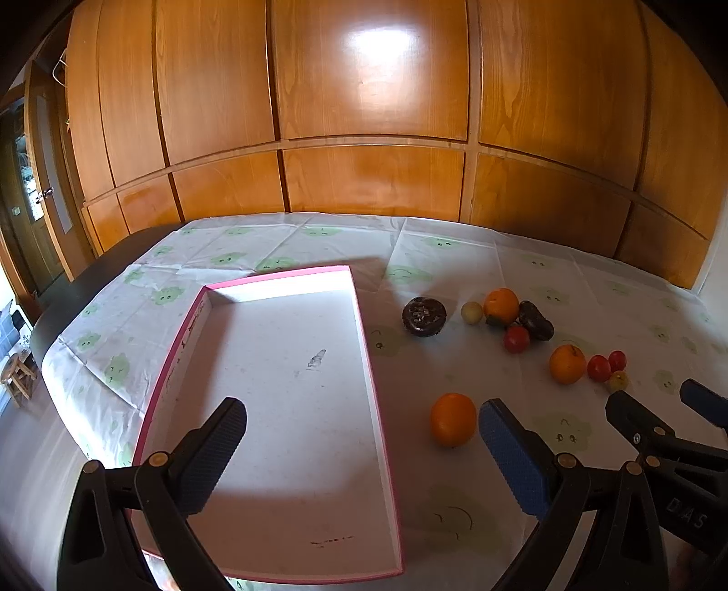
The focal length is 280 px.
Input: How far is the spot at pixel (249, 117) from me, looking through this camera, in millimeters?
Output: Approx. 450mm.
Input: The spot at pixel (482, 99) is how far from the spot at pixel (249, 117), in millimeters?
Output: Approx. 466mm.
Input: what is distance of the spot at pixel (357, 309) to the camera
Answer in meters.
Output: Approx. 0.256m.
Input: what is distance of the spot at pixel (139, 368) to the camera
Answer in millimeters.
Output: Approx. 244mm.
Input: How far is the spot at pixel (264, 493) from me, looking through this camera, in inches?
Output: Approx. 6.2in.
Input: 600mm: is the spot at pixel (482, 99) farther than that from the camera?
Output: No.
